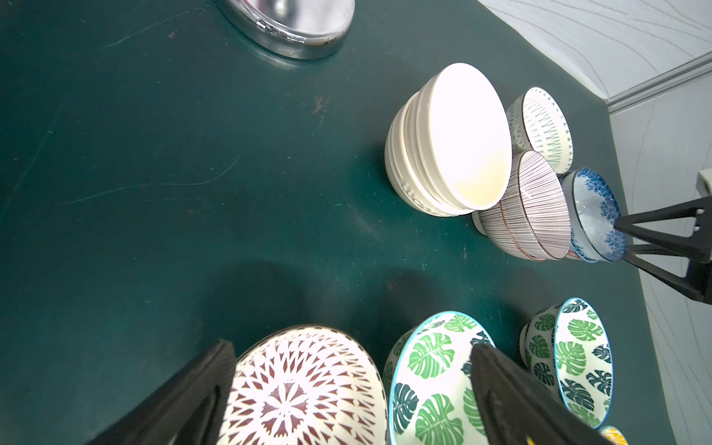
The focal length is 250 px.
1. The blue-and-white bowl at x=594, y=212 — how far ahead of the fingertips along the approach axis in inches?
Roughly 9.6in
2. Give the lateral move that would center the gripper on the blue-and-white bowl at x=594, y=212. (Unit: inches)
Right: 13.0in
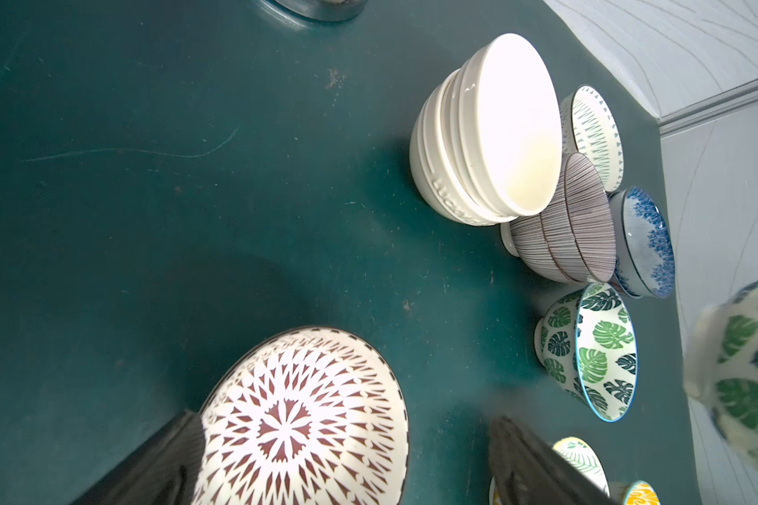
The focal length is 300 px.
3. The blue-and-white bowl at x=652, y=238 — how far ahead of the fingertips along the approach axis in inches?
Roughly 10.4in
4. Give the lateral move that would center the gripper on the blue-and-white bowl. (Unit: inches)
Right: 14.0in
